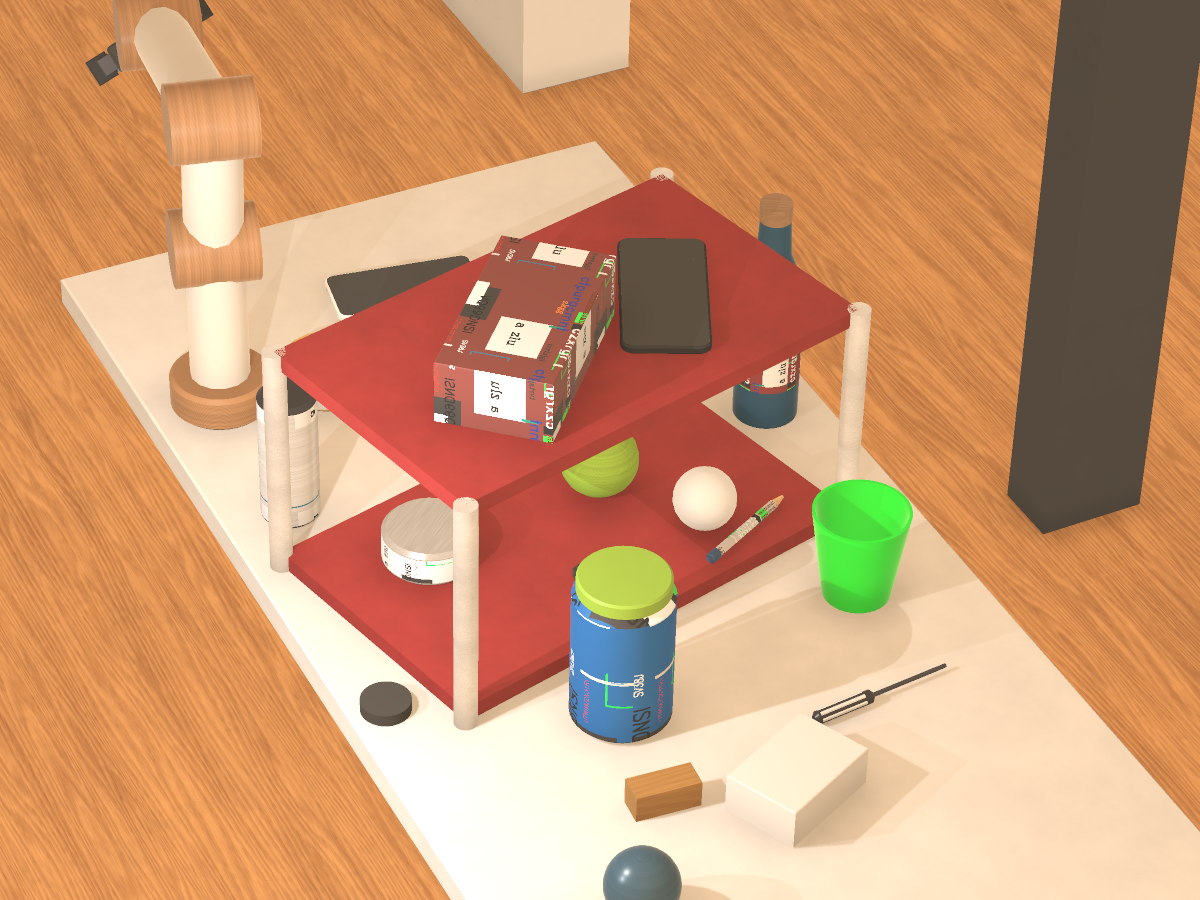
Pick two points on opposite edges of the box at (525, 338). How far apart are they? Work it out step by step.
True span ≈ 11.4 cm
Opposite edges: (463, 309), (587, 368)
Span in the image = √((587 - 463)² + (368 - 309)²) = 137 px
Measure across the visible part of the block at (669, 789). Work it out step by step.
True span ≈ 6.5 cm
Opposite edges: (624, 801), (702, 782)
Span in the image = √((702 - 624)² + (801 - 782)²) = 80 px
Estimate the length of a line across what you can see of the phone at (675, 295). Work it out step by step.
True span ≈ 7.6 cm
Opposite edges: (619, 297), (708, 294)
Span in the image = √((708 - 619)² + (297 - 294)²) = 89 px
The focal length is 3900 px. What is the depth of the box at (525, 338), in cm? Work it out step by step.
Depth = focal length × true span / span in the image = 3900 × 11.4 / 137 = 324.5 cm
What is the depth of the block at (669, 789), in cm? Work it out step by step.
Depth = focal length × true span / span in the image = 3900 × 6.5 / 80 = 316.9 cm
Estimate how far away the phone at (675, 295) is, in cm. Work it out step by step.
Depth = focal length × true span / span in the image = 3900 × 7.6 / 89 = 333.0 cm
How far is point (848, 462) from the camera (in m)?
3.42
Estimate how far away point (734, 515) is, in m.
3.46
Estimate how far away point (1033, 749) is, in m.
3.25
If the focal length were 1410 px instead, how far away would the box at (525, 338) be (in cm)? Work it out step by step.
Depth = focal length × true span / span in the image = 1410 × 11.4 / 137 = 117.3 cm
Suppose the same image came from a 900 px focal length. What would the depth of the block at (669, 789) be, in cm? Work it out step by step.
Depth = focal length × true span / span in the image = 900 × 6.5 / 80 = 73.1 cm
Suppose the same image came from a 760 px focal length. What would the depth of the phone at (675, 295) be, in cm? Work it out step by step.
Depth = focal length × true span / span in the image = 760 × 7.6 / 89 = 64.9 cm
